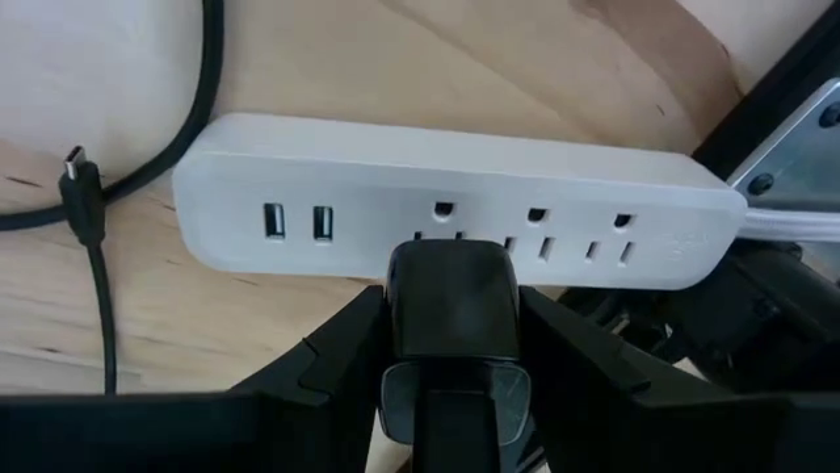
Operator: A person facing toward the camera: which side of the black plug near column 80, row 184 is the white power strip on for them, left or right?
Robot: Left
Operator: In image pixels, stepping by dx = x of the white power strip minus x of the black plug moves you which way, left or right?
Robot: Right
